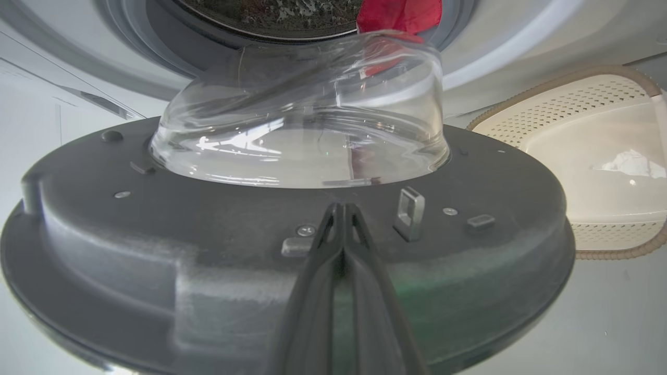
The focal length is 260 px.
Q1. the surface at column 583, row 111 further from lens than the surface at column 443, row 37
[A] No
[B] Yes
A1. B

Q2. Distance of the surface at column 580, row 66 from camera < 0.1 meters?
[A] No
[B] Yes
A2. A

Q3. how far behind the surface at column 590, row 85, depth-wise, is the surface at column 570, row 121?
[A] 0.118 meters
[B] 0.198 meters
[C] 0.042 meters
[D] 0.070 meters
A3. D

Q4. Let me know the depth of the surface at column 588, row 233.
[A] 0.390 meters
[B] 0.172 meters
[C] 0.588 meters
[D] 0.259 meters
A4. A

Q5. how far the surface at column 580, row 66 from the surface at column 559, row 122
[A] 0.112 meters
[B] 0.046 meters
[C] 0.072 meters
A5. A

